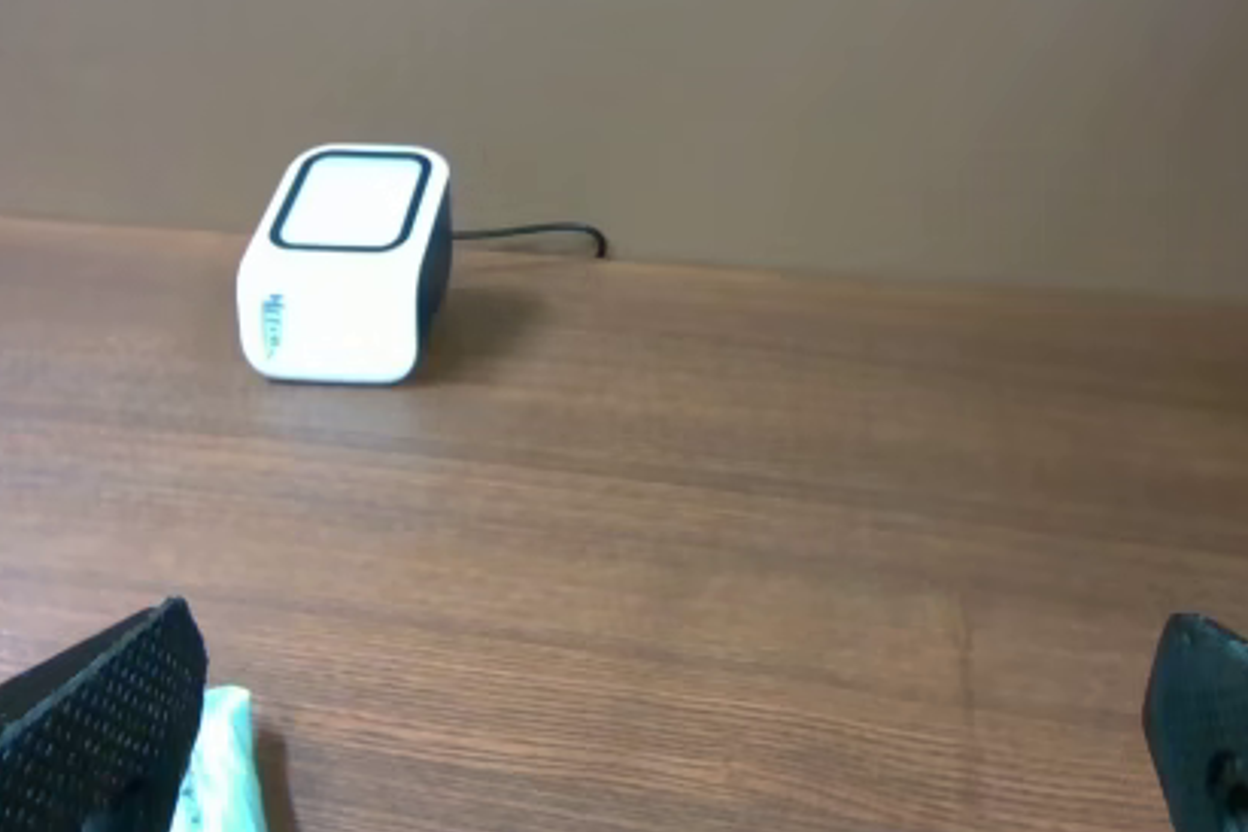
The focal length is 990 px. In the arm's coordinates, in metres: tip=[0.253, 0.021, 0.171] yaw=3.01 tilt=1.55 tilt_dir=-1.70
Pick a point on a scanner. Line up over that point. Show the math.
Scanner: pixel (347, 262)
Where the gripper would land: below the picture
Offset right in the picture ≈ -0.159 m
Offset up in the picture ≈ 0.367 m
Picture right, in the arm's axes = (cos(yaw), sin(yaw)) = (cos(3.01), sin(3.01)) = (-0.991, 0.131)
Picture up, in the arm's axes = (-sin(yaw), cos(yaw)) = (-0.131, -0.991)
Move = offset right × picture right + offset up × picture up = -0.159 × (-0.991, 0.131) + 0.367 × (-0.131, -0.991) = (0.109, -0.385) m
Target = tip + move = (0.253, 0.021) + (0.109, -0.385) = (0.362, -0.364) m
Length of the move = √(0.109² + (-0.385)²) = 0.400 m
Lined up before moving (within 0.02 m)? 0.400 ≥ 0.02, so no
